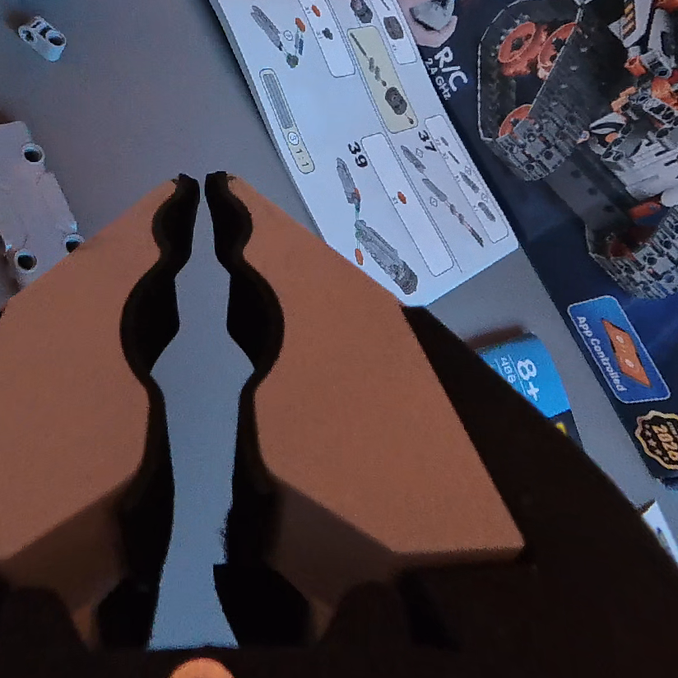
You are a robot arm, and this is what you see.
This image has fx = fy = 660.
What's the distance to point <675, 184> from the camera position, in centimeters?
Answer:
29.7 centimeters.
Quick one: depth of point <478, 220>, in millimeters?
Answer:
340 millimeters.
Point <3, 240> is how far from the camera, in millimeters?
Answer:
176 millimeters.
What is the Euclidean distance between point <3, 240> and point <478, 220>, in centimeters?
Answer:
23.4 centimeters.
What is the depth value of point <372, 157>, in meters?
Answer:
0.302 meters.
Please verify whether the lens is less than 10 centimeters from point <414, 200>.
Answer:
No.
